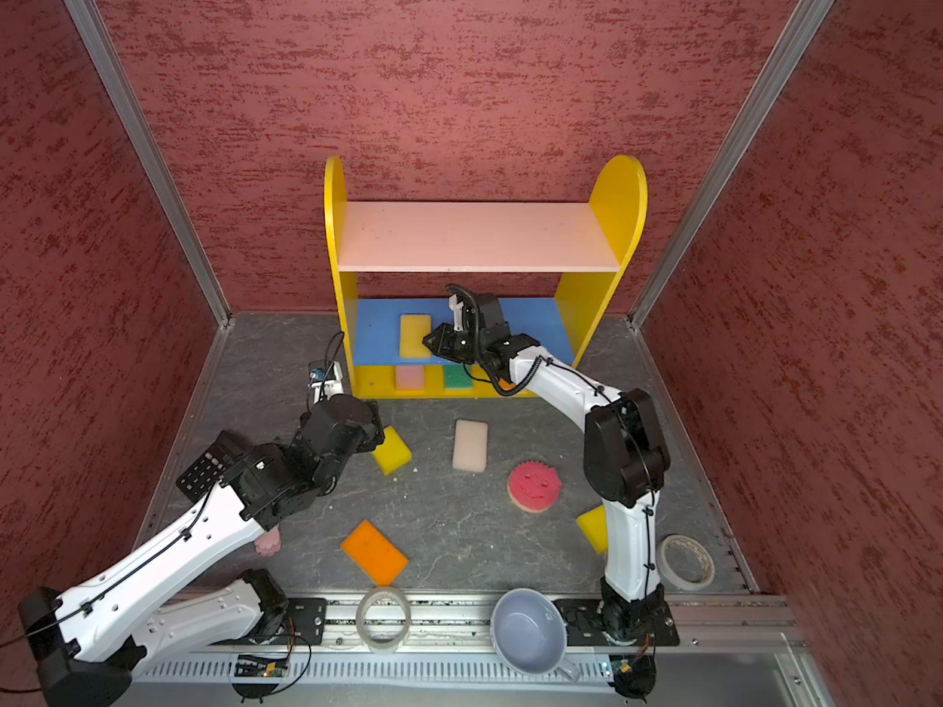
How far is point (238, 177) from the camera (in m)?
0.96
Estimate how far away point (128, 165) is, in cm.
86.5
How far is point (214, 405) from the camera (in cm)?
104.8
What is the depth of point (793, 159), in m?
0.77
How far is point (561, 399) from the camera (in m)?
0.63
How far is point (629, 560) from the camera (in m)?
0.62
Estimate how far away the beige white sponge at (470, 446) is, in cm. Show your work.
Real size ≈ 11.8 cm
Edge pixels: (470, 420), (470, 472)
Apparent size = 472 - 420 = 52 px
Focal length ≈ 430 px
Depth = focal length · real size / apparent size = 430 · 11.8 / 52 = 97.6 cm
